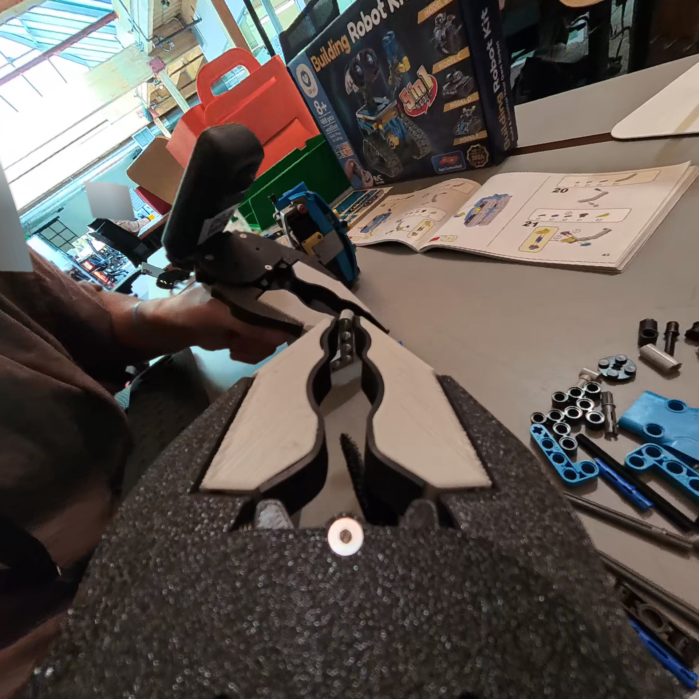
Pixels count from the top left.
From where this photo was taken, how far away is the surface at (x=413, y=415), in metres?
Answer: About 0.081 m.
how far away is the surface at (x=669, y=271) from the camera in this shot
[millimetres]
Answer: Maybe 186 mm.
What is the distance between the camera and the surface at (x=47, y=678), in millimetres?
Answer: It's roughly 40 mm from the lens.
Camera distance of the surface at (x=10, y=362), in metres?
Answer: Depth: 0.252 m.
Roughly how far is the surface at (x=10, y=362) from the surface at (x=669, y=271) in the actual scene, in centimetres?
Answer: Approximately 50.3 cm.
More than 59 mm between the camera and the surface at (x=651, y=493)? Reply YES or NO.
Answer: YES.
